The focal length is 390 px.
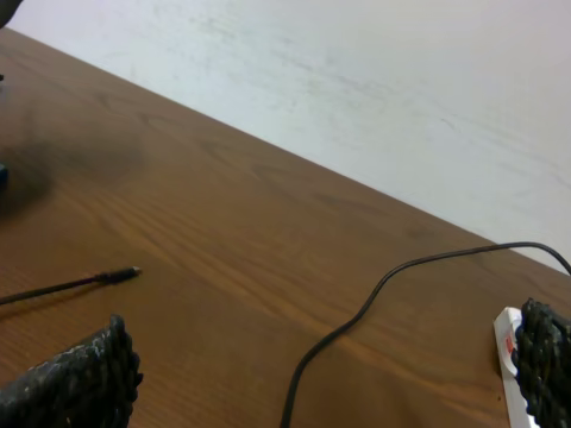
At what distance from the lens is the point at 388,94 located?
552 mm

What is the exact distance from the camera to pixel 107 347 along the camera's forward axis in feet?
0.29

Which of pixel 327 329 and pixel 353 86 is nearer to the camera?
pixel 327 329

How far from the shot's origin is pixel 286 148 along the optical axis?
647mm

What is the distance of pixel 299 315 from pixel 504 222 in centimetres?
39.5

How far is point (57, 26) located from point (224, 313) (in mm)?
685

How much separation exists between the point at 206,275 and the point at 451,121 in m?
0.40

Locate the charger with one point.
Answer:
(513,357)

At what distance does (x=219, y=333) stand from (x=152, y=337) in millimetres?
48

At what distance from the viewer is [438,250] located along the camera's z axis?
50.2cm

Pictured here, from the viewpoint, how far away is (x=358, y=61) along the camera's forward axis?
551 millimetres

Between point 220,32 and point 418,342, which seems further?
point 220,32

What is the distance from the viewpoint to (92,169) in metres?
0.45

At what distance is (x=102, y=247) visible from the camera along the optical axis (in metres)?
0.35

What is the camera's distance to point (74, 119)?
53.5cm

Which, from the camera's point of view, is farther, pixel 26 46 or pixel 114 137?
pixel 26 46

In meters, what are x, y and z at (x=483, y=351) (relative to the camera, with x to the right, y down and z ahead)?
(0.192, 0.133, 0.358)

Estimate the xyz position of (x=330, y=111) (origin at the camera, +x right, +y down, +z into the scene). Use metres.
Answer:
(0.070, -0.160, 0.595)
